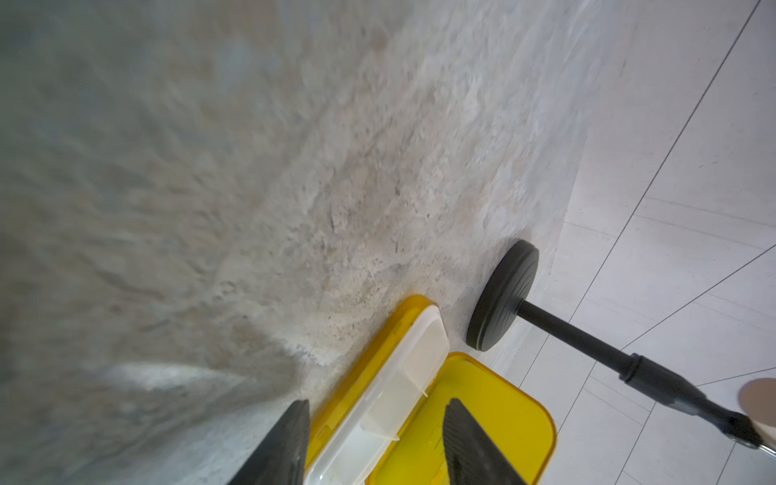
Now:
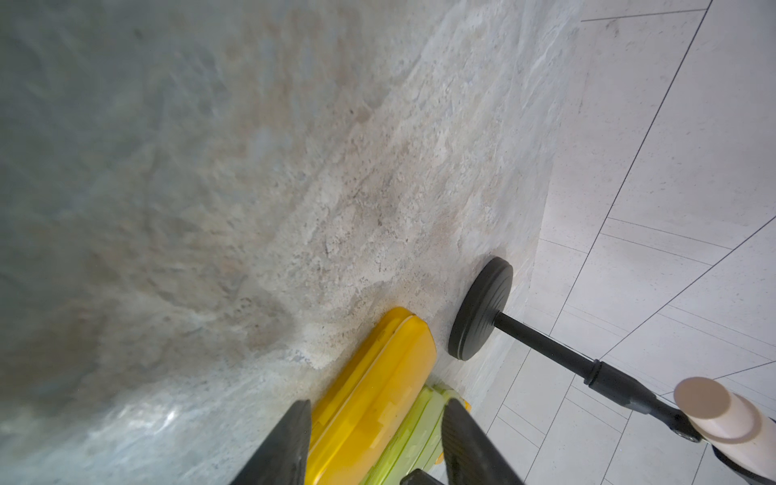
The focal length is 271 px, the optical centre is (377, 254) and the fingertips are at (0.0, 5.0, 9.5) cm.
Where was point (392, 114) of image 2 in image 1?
[416, 45]
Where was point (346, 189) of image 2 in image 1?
[356, 144]
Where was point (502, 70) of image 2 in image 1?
[547, 5]
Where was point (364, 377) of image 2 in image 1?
[378, 374]
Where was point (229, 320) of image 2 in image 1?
[207, 310]
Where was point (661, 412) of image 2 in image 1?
[713, 414]
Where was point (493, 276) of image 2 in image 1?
[519, 261]
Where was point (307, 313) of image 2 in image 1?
[310, 301]
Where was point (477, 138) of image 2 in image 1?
[513, 94]
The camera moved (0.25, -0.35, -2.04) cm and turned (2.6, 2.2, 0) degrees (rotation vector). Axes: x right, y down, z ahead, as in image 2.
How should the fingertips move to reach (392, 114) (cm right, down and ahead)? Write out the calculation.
Match in image 1: (416, 45)
Lens distortion: small
Without the rotation = (416, 45) rotated by (-2.6, -2.2, 0) degrees = (404, 65)
Parallax in y = 65 − 114 = -49 px
Pixels from centre = 65 − 254 = -189 px
Depth = (focal length × move down − pixels from centre × move ahead) ÷ parallax = (271 × (-0.35) − (-189) × (-2.04)) ÷ (-49) = (-94.85 − 385.56) ÷ (-49) = -480.41 ÷ (-49) = 9.8 cm
Right of the camera ≈ 0.6 cm
Down from the camera ≈ -4.7 cm
From the fingertips = (right, down, depth) − fingertips = (0.6, -4.7, 9.8) − (0.0, 5.0, 9.5) = (0.6, -9.7, 0.3) cm
Between the fingers? no
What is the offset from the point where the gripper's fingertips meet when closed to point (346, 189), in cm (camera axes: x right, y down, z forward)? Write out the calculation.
Match in image 1: (356, 144)
Lens distortion: small
Without the rotation = (356, 144) rotated by (-2.6, -2.2, 0) degrees = (346, 158)
Parallax in y = 158 − 189 = -31 px
Pixels from centre = 158 − 254 = -96 px
Depth = (focal length × move down − pixels from centre × move ahead) ÷ parallax = (271 × (-0.35) − (-96) × (-2.04)) ÷ (-31) = (-94.85 − 195.84) ÷ (-31) = -290.69 ÷ (-31) = 9.4 cm
Right of the camera ≈ -1.1 cm
Down from the camera ≈ -2.1 cm
From the fingertips = (right, down, depth) − fingertips = (-1.1, -2.1, 9.4) − (0.0, 5.0, 9.5) = (-1.1, -7.1, -0.1) cm
Between the fingers? no
